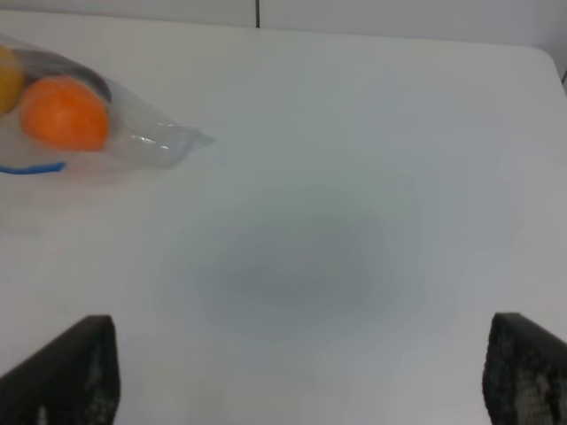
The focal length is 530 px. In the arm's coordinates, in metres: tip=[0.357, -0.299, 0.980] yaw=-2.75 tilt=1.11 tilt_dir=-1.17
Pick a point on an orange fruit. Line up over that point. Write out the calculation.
Orange fruit: pixel (64, 115)
Spot straight below the gripper: below the image
Gap right in the image ≈ -0.203 m
Gap up in the image ≈ 0.329 m
Image right, in the arm's axes = (cos(yaw), sin(yaw)) = (cos(-2.75), sin(-2.75)) = (-0.924, -0.382)
Image up, in the arm's axes = (-sin(yaw), cos(yaw)) = (0.382, -0.924)
Move = gap right · image right + gap up · image up = -0.203 · (-0.924, -0.382) + 0.329 · (0.382, -0.924) = (0.313, -0.226) m
New position = tip + move = (0.357, -0.299) + (0.313, -0.226) = (0.670, -0.525) m
Length of the move = √(0.313² + (-0.226)²) = 0.386 m
Lined up already (within 0.02 m)? 0.386 ≥ 0.02, so no
